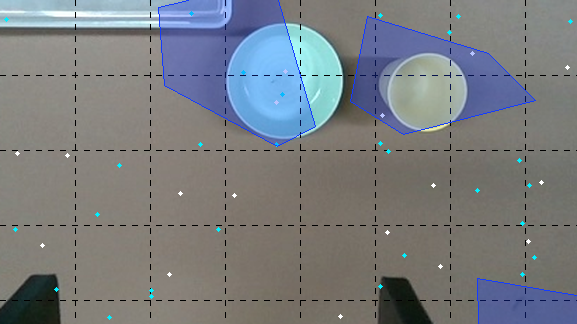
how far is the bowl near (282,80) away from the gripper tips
roughly 44.9 centimeters
